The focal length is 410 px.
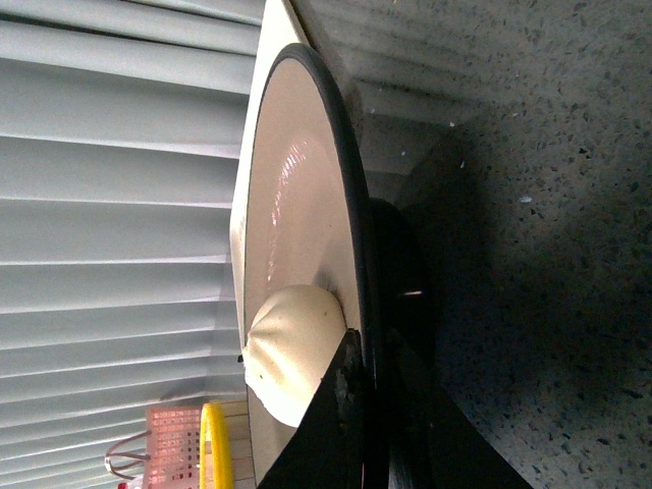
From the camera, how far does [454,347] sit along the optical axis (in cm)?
15.0

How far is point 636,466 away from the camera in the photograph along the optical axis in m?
0.090

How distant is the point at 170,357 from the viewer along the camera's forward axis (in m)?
1.154

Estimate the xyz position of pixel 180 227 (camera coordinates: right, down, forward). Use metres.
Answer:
(-0.283, -0.042, 0.787)

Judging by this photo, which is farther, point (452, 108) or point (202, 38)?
point (202, 38)

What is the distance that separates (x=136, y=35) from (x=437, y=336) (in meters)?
0.511

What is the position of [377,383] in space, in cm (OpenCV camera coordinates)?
(1.0, 2.6, 7.8)

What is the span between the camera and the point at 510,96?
0.125 metres

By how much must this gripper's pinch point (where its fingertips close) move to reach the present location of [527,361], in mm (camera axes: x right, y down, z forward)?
(51, 10, 18)

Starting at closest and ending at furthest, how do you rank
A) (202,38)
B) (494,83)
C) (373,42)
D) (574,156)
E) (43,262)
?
(574,156) < (494,83) < (373,42) < (202,38) < (43,262)

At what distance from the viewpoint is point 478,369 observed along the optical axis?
13.8cm

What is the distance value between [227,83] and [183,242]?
38.3 centimetres

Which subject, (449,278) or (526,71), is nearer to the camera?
(526,71)

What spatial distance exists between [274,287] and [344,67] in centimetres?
14.2

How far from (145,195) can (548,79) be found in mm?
655

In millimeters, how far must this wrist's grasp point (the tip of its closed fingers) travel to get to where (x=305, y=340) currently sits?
53

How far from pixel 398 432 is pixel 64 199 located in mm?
708

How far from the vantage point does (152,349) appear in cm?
109.5

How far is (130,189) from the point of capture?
65.0 cm

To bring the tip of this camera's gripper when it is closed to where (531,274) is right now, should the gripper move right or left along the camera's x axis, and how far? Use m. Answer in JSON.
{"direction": "right", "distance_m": 0.052}

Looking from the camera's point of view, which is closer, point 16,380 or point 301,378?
point 301,378

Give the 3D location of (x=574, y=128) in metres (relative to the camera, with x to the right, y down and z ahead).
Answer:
(0.065, -0.032, 0.105)

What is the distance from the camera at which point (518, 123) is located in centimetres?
12.3

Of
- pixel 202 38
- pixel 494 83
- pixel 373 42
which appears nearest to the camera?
pixel 494 83

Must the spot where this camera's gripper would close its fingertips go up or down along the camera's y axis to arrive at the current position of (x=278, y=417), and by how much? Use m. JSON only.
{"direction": "down", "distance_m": 0.042}

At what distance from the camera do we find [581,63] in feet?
0.339

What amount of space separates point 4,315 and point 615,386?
104.0 cm
